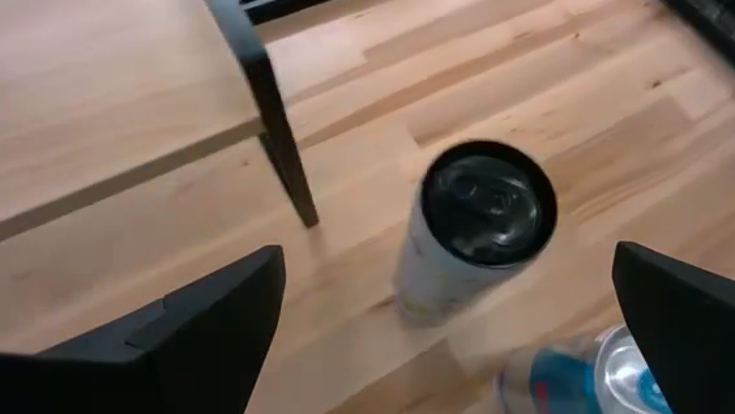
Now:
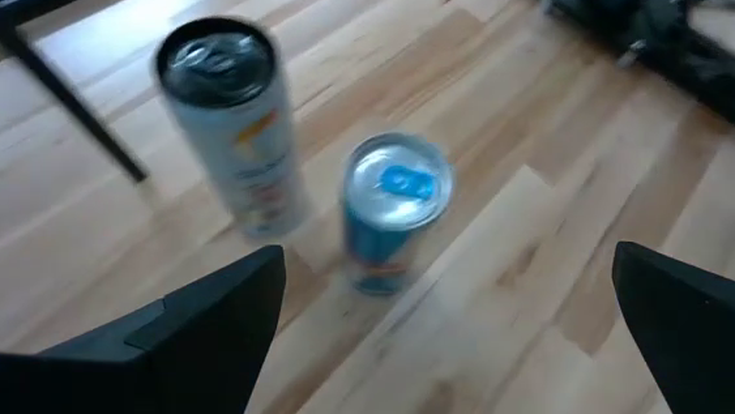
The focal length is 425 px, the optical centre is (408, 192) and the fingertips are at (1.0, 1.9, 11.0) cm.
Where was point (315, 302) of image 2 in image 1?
[462, 413]
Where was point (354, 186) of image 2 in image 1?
[604, 383]
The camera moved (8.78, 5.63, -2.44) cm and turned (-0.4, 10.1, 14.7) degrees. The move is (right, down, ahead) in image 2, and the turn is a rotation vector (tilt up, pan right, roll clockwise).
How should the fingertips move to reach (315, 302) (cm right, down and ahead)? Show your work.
Match in image 1: (462, 413)
Lens distortion: small
With the camera's turn undone = (462, 413) rotated by (0.4, -10.1, -14.7) degrees = (440, 394)
Parallax in x = 440 − 315 = 125 px
Pixels from centre = 440 − 408 = 32 px
Depth = (focal length × move right − pixels from centre × move ahead) ÷ parallax = (425 × 8.78 − 32 × (-2.44)) ÷ 125 = (3731.5 − (-78.08)) ÷ 125 = 3809.58 ÷ 125 = 30.5 cm
Right of the camera = (x − centre x) × depth ÷ focal length = (315 − 408) × 30.5 ÷ 425 = -6.7 cm
Down from the camera = (y − centre y) × depth ÷ focal length = (302 − 192) × 30.5 ÷ 425 = 7.9 cm
From the fingertips = (right, down, depth) − fingertips = (-6.7, 7.9, 30.5) − (1.0, 1.9, 11.0) = (-7.7, 6.0, 19.5) cm
Between the fingers? no
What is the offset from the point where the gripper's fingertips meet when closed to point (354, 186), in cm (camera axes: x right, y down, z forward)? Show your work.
Match in image 1: (604, 383)
Lens distortion: small
With the camera's turn undone = (604, 383) rotated by (0.4, -10.1, -14.7) degrees = (557, 324)
Parallax in x = 557 − 354 = 203 px
Pixels from centre = 557 − 408 = 149 px
Depth = (focal length × move right − pixels from centre × move ahead) ÷ parallax = (425 × 8.78 − 149 × (-2.44)) ÷ 203 = (3731.5 − (-363.56)) ÷ 203 = 4095.06 ÷ 203 = 20.2 cm
Right of the camera = (x − centre x) × depth ÷ focal length = (354 − 408) × 20.2 ÷ 425 = -2.6 cm
Down from the camera = (y − centre y) × depth ÷ focal length = (186 − 192) × 20.2 ÷ 425 = -0.3 cm
From the fingertips = (right, down, depth) − fingertips = (-2.6, -0.3, 20.2) − (1.0, 1.9, 11.0) = (-3.6, -2.2, 9.2) cm
Between the fingers? no
